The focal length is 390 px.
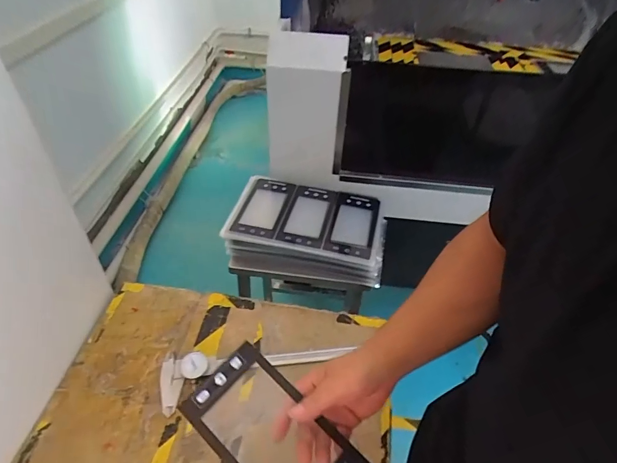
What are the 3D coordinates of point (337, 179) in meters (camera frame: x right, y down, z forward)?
(0.073, -0.130, 0.979)

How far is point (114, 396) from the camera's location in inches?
23.32

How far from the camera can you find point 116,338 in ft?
2.187

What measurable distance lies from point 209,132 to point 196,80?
286 mm

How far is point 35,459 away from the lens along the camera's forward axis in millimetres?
528

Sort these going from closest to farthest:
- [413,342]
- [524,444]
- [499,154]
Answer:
[413,342]
[524,444]
[499,154]

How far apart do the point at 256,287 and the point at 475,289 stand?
55.4 centimetres

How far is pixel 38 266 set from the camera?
2.236 feet

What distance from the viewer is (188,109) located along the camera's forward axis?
86.87 inches

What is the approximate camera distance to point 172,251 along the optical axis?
1.777 m

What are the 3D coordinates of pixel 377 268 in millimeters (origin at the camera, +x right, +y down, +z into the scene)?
(148, 79, 830)

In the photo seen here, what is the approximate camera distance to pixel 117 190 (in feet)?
5.518

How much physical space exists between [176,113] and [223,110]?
38.2 centimetres

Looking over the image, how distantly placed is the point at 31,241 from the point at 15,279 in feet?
0.228

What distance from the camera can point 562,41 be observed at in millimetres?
1764

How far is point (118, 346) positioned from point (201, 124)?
71.71 inches

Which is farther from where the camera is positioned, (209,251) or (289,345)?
(209,251)

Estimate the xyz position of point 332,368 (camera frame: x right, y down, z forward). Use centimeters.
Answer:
(2.7, 15.2, 43.2)

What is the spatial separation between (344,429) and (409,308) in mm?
158

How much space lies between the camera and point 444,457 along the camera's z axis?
1.658 ft

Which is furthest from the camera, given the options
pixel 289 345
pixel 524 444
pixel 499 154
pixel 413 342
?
pixel 499 154

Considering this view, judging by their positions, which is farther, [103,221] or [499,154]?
[103,221]
